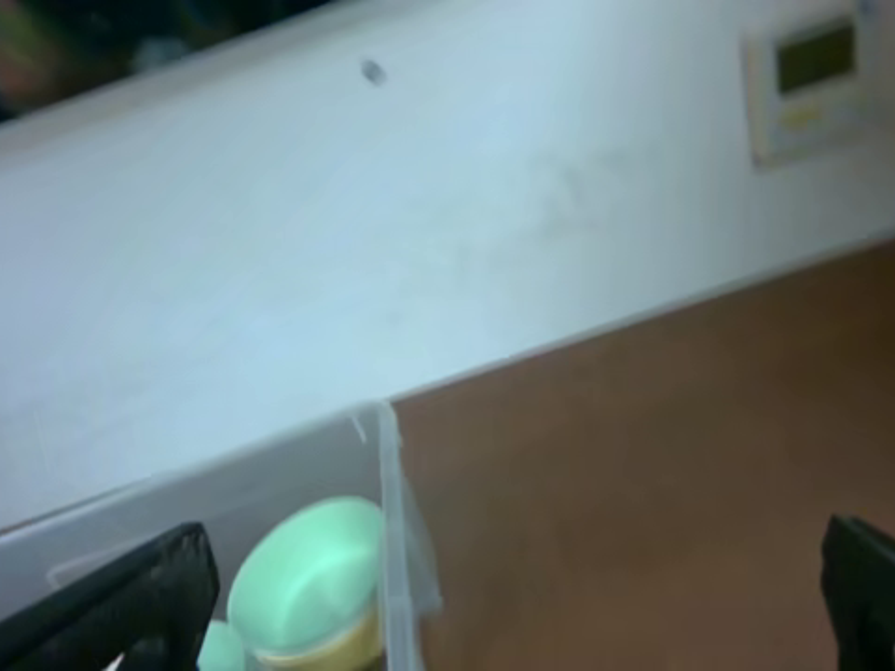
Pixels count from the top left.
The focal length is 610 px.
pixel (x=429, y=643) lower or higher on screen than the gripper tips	lower
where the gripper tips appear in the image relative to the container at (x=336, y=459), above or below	below
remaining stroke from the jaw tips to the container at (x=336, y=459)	0.301 metres
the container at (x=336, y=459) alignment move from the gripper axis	0.128 metres left and 0.204 metres down
